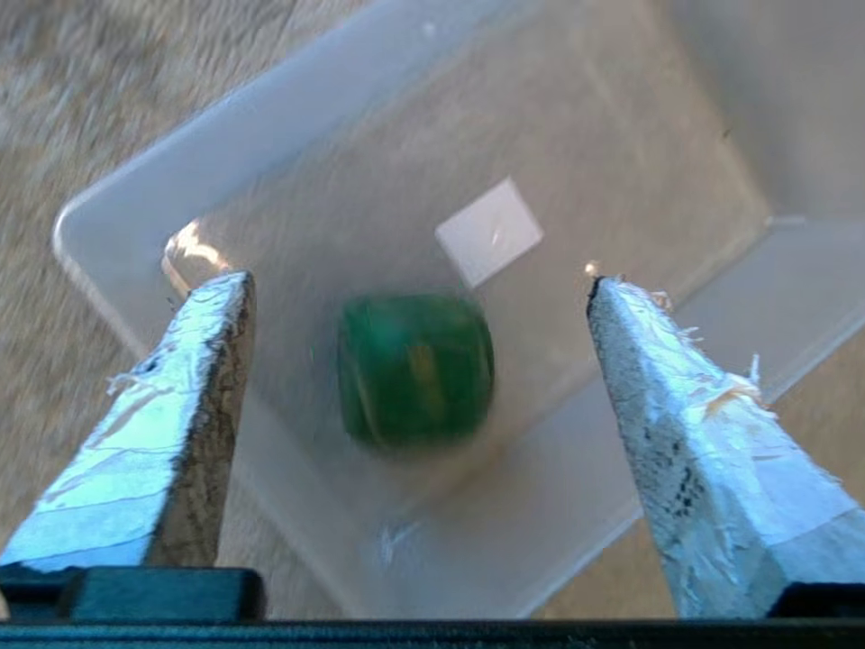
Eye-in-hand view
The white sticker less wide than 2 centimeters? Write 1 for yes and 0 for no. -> 0
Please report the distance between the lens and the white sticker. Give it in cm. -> 25.3 centimeters
